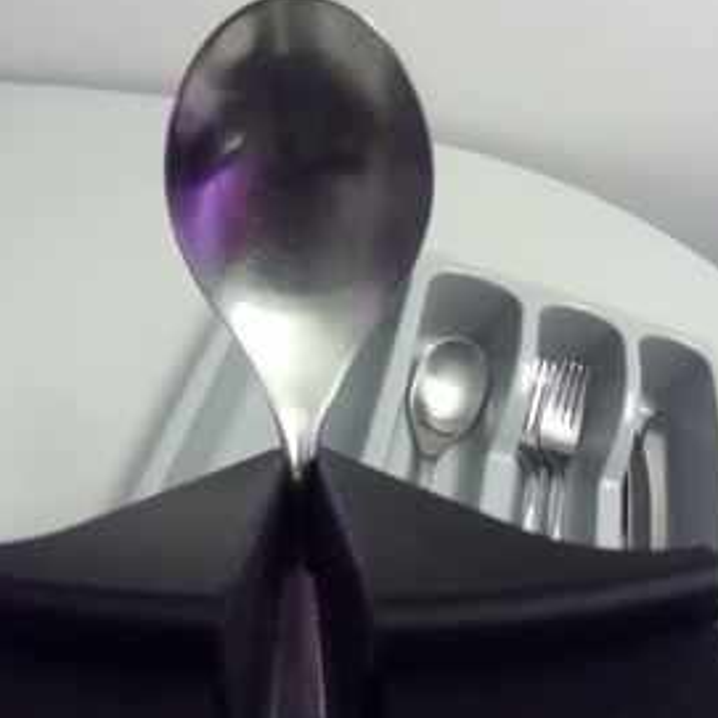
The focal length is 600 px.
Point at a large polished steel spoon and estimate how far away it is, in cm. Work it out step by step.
Position in the image: (298, 149)
Edges: (194, 280), (434, 156)
Size in pixels = √((434 − 194)² + (280 − 156)²) = 270 px
Actual size ≈ 4.5 cm
Distance = focal length × actual size / size in pixels = 600 × 4.5 / 270 = 10.0 cm
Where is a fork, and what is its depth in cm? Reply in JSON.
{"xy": [549, 419], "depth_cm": 31.6}
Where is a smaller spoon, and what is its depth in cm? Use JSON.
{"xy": [449, 388], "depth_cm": 32.2}
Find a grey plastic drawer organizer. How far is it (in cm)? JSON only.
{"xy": [700, 366], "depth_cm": 30.8}
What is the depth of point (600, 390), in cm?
31.6
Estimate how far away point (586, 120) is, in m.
0.517
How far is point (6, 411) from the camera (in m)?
0.303
